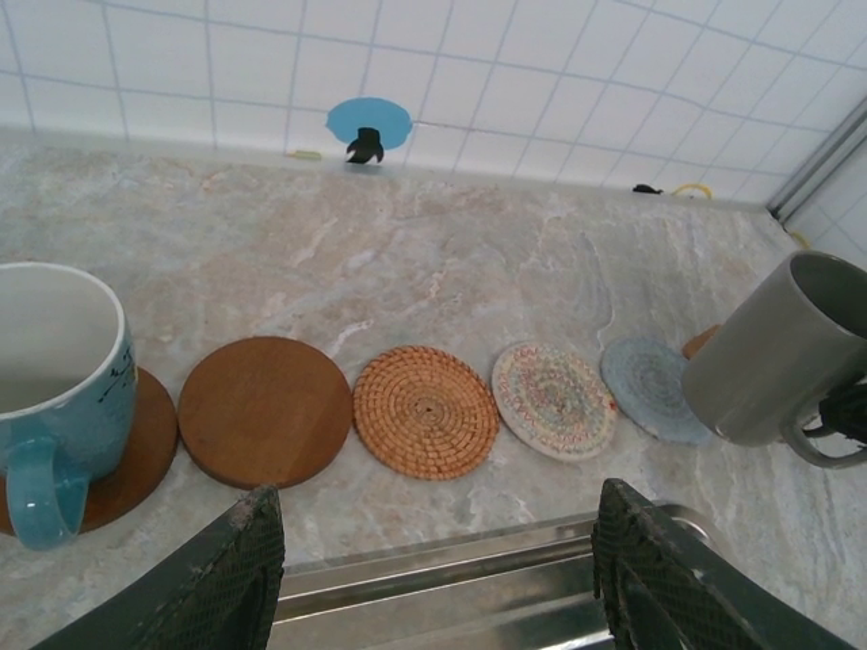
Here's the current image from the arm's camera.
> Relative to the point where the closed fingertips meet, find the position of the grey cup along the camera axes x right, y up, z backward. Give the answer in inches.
[7.9, 0.6, -8.7]
